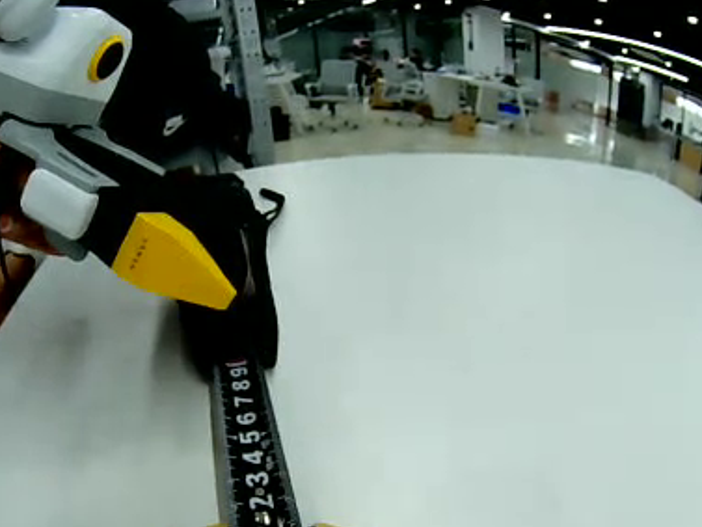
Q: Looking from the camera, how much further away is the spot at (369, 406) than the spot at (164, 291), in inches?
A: approx. 1.4 inches
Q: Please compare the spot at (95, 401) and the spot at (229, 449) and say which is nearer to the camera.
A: the spot at (229, 449)
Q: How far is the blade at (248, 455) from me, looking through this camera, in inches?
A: approx. 5.2 inches
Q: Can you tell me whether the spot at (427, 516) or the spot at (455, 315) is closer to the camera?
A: the spot at (427, 516)
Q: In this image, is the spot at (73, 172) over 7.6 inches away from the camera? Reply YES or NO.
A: NO
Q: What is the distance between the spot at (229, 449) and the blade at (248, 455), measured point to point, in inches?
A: approx. 0.3 inches
